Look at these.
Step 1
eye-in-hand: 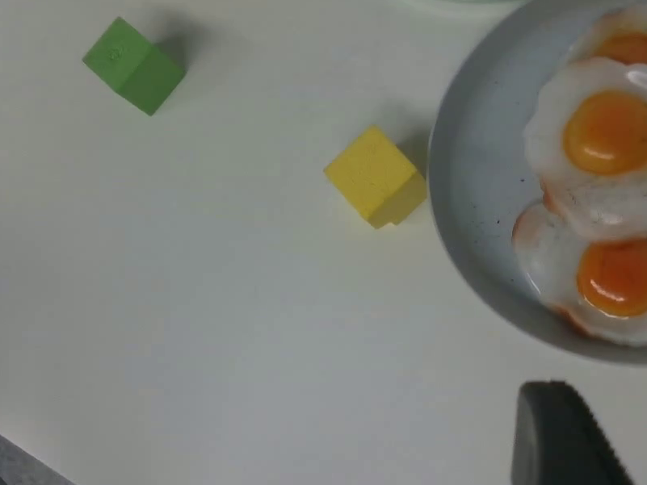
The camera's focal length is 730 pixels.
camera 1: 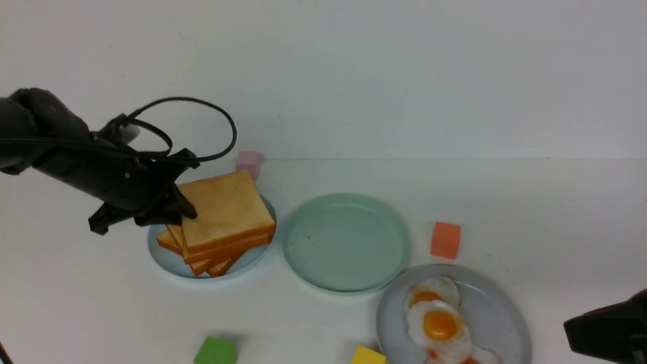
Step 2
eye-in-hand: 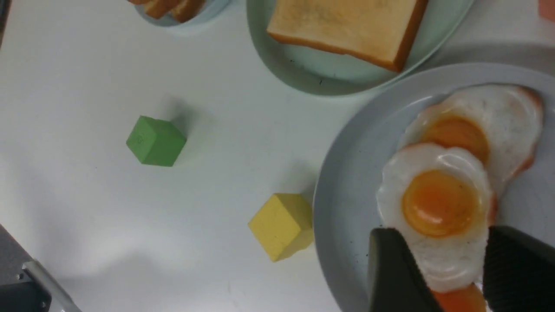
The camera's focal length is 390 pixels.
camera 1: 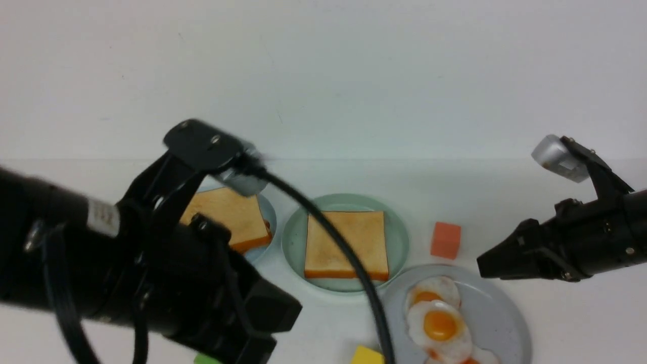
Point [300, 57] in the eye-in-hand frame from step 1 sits 41.9 cm from the camera.
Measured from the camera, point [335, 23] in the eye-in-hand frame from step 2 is 28.3 cm away.
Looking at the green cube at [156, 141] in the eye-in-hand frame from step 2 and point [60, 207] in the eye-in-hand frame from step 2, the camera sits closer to the green cube at [156, 141] in the eye-in-hand frame from step 2.
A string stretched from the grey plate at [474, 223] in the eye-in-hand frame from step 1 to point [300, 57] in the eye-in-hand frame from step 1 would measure 14.3 cm.
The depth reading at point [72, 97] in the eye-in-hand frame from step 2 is 52.0 cm.
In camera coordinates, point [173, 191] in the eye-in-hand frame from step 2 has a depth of 39.3 cm.
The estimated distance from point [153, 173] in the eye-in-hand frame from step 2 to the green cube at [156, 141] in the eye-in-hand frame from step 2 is 6.2 cm.
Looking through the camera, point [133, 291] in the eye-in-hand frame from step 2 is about 41.5 cm away.
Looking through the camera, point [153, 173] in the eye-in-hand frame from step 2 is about 41.3 cm away.
